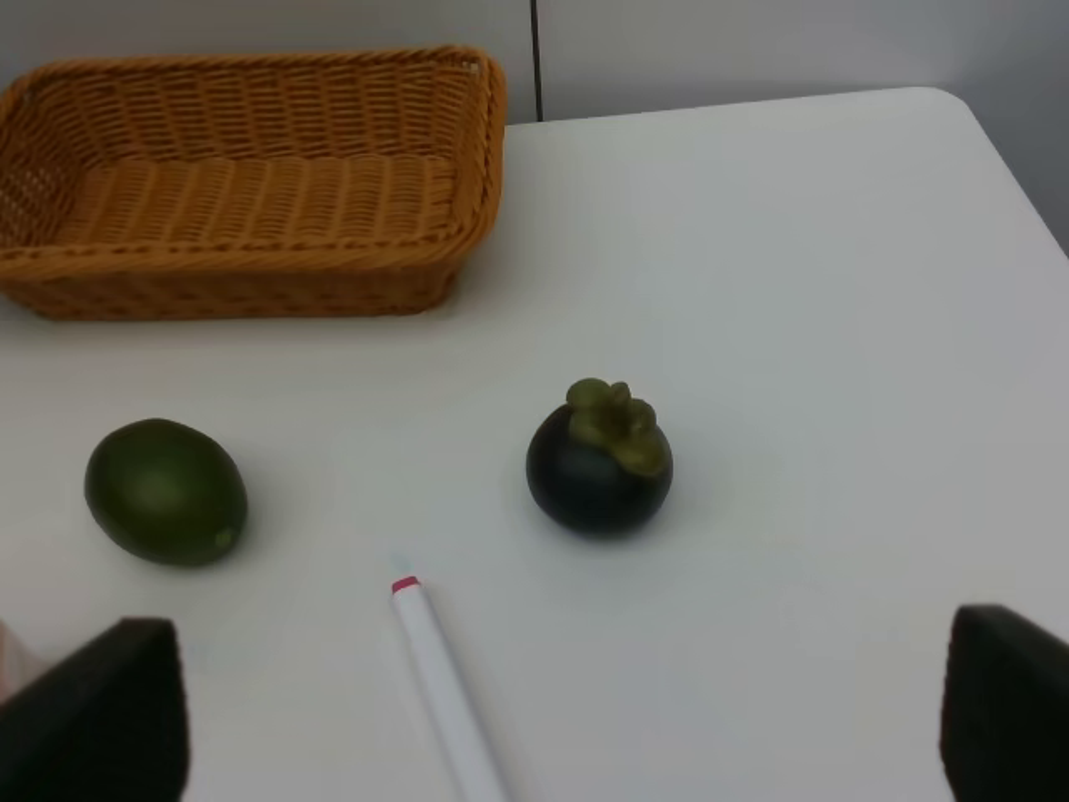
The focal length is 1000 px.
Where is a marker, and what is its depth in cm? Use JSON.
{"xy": [448, 685], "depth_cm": 38.2}
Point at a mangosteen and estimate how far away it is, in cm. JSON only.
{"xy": [600, 460], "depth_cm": 40.3}
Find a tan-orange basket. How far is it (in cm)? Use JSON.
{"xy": [253, 276], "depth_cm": 50.0}
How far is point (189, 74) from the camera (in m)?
0.60
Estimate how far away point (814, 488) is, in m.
0.45
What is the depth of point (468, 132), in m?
0.59
